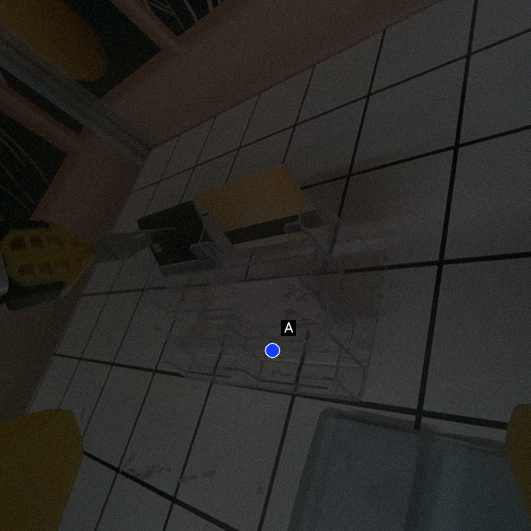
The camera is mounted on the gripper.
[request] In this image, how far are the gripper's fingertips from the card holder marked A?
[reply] 26.8 centimeters
